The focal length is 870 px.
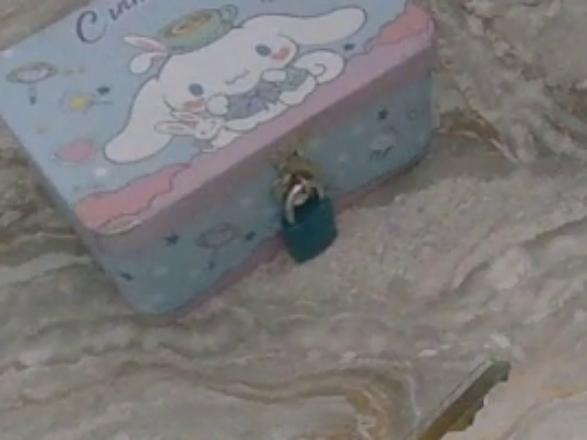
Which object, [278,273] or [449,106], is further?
[449,106]

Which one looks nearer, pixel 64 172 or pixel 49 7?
pixel 64 172

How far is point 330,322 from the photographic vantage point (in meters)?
0.380

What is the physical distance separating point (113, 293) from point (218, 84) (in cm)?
11.1

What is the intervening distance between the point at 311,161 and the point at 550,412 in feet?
0.475

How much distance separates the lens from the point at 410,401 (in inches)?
13.87

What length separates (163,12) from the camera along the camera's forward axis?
0.403m

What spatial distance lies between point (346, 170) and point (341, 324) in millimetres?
71

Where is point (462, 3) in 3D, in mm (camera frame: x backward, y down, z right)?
(-497, -122, 96)

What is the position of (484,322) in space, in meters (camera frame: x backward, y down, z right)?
(-0.371, 0.044, 0.083)

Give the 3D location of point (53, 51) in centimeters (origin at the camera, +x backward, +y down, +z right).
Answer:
(-39.6, -7.5, -10.7)

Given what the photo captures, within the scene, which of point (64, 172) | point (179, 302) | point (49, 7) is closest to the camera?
point (64, 172)

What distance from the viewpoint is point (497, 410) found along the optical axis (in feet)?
1.133

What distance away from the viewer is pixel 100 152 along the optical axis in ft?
1.166

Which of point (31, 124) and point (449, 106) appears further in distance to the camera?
point (449, 106)

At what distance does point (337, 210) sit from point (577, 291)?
0.116m

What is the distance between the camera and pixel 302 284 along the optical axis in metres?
0.394

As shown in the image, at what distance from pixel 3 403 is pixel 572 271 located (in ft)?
0.847

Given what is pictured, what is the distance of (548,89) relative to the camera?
44.8 centimetres

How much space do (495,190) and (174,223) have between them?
0.160 m

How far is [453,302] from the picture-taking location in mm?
378

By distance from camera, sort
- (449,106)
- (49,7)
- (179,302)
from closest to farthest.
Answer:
(179,302), (449,106), (49,7)

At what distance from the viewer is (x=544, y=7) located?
1.593 feet
